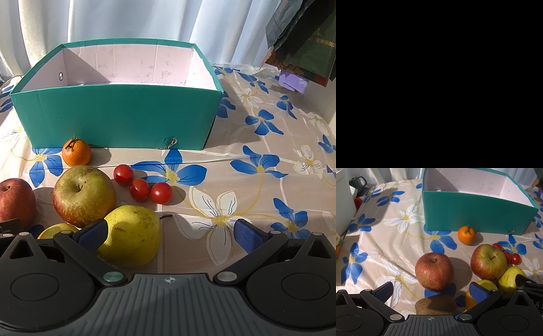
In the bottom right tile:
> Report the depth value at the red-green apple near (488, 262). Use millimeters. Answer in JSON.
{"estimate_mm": 182}
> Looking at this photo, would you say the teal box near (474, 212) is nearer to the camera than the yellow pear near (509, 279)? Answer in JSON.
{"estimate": false}
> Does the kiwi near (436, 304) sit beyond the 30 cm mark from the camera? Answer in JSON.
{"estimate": false}
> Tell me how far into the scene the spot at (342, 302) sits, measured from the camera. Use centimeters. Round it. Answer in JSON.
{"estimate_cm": 6}
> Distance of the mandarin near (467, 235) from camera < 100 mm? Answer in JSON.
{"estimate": false}
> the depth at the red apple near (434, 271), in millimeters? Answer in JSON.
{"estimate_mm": 170}
